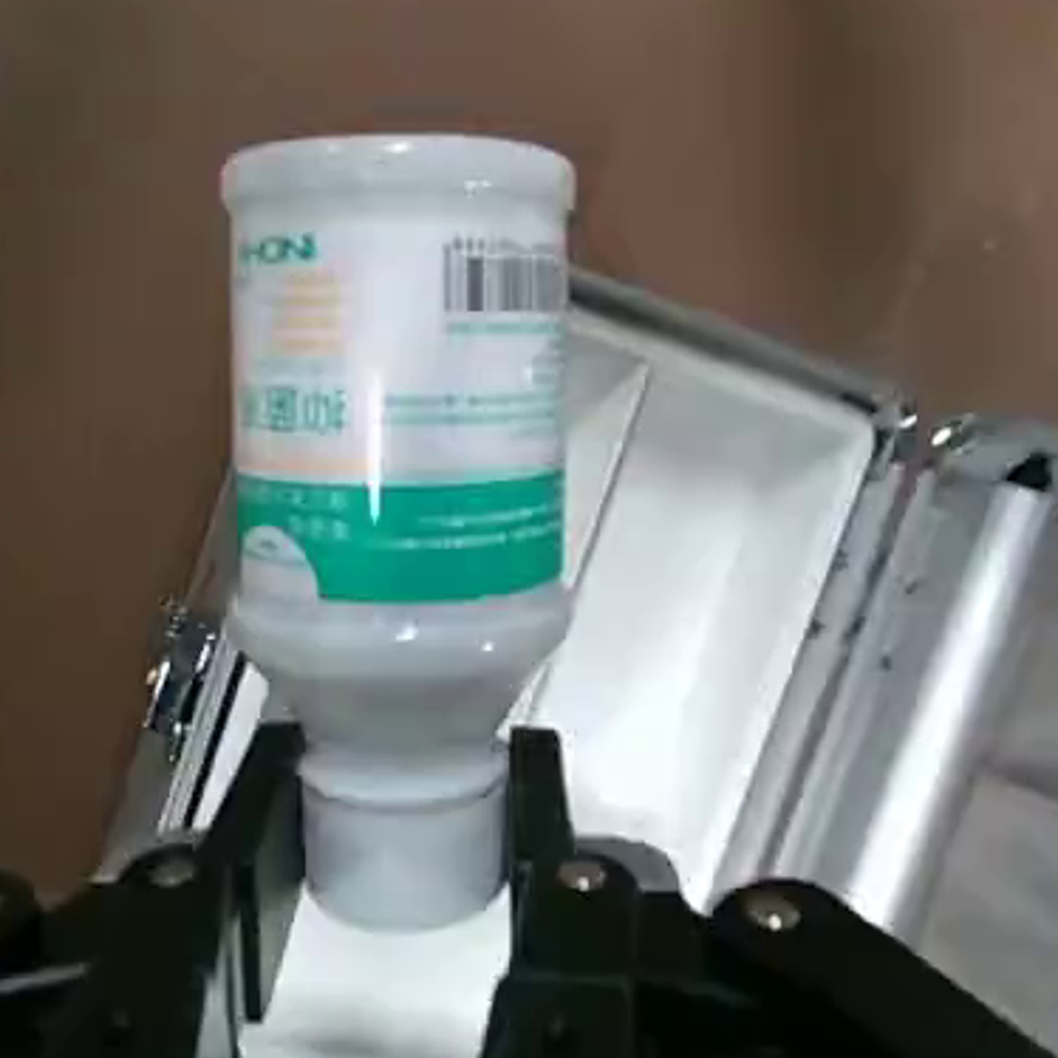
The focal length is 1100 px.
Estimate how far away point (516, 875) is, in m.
0.11
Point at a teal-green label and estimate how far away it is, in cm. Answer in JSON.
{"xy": [403, 541], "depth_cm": 12.7}
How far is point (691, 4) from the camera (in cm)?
38.1
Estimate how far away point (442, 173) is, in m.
0.13
